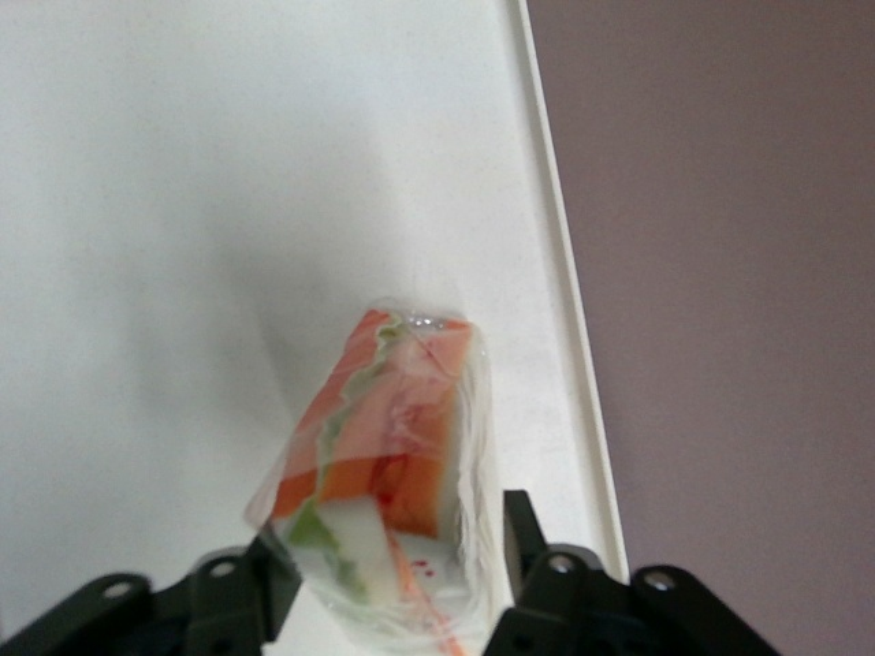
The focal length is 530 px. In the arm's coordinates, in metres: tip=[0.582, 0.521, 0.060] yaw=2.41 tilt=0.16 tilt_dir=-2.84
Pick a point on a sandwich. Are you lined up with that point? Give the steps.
Sandwich: at (397, 424)
Where the gripper would land: (410, 509)
Offset right in the image ≈ -0.003 m
Offset up in the image ≈ 0.028 m
Image right, in the arm's axes = (cos(yaw), sin(yaw)) = (cos(2.41), sin(2.41)) = (-0.744, 0.668)
Image up, in the arm's axes = (-sin(yaw), cos(yaw)) = (-0.668, -0.744)
Move = offset right · image right + offset up · image up = -0.003 · (-0.744, 0.668) + 0.028 · (-0.668, -0.744) = (-0.016, -0.023) m
Goal = tip + move = (0.582, 0.521) + (-0.016, -0.023) = (0.566, 0.498) m
Distance to move = √((-0.016)² + (-0.023)²) = 0.028 m
Lined up (within 0.02 m)? 0.028 ≥ 0.02, so no
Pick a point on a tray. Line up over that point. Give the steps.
Tray: at (204, 204)
Where the gripper would land: (410, 509)
Offset right in the image ≈ -0.081 m
Offset up in the image ≈ 0.107 m
Image right, in the arm's axes = (cos(yaw), sin(yaw)) = (cos(2.41), sin(2.41)) = (-0.744, 0.668)
Image up, in the arm's axes = (-sin(yaw), cos(yaw)) = (-0.668, -0.744)
Move = offset right · image right + offset up · image up = -0.081 · (-0.744, 0.668) + 0.107 · (-0.668, -0.744) = (-0.011, -0.134) m
Goal = tip + move = (0.582, 0.521) + (-0.011, -0.134) = (0.571, 0.387) m
Distance to move = √((-0.011)² + (-0.134)²) = 0.134 m
Lined up to begin with (within 0.02 m)? 0.134 ≥ 0.02, so no
